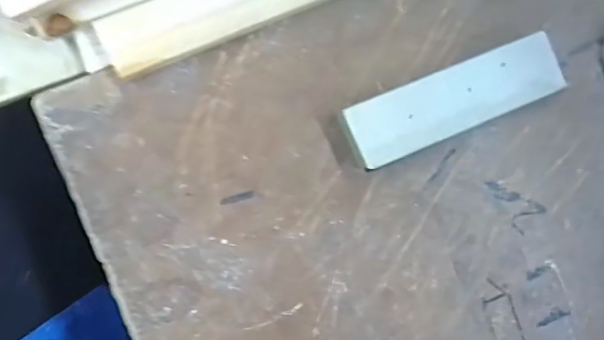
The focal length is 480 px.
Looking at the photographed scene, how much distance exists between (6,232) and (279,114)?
20.6cm

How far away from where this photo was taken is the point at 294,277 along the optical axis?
24.1 cm

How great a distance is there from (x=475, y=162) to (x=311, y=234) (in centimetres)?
9.4

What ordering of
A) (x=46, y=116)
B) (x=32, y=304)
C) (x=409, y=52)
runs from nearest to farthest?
(x=46, y=116) → (x=409, y=52) → (x=32, y=304)

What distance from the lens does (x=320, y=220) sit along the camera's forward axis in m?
0.243

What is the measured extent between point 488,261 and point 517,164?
0.054 meters

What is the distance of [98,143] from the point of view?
0.738ft

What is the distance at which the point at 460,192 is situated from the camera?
9.94 inches

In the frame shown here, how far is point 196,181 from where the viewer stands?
0.760 ft

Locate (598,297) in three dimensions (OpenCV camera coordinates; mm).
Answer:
(162, 70, 263)

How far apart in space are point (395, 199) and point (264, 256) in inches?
2.86

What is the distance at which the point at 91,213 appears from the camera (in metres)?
0.224

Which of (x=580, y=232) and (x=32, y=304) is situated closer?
(x=580, y=232)

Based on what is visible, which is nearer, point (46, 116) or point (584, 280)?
point (46, 116)

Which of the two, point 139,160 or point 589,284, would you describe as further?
point 589,284

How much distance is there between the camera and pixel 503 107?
0.238 meters

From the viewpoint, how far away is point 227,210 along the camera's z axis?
0.773 feet

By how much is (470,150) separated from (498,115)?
0.024 metres

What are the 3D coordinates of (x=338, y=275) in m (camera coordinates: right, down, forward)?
(0.018, 0.054, 0.245)

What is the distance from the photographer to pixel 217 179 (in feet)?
0.765

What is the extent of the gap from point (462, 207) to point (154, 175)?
0.514 ft

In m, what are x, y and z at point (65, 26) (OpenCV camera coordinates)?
(-0.104, -0.063, 0.212)

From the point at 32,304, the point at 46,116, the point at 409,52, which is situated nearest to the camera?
the point at 46,116
